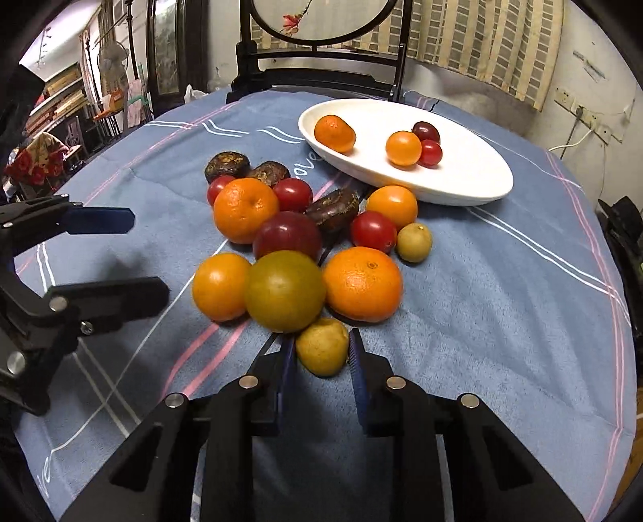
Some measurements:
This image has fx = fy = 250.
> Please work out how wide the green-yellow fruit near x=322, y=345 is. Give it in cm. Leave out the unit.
2.7
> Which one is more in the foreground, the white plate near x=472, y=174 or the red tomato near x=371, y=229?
red tomato
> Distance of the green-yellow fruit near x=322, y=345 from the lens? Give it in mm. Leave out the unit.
109
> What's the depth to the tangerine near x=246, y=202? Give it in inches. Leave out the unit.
5.7
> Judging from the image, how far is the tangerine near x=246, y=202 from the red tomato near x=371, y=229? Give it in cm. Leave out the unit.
8.0
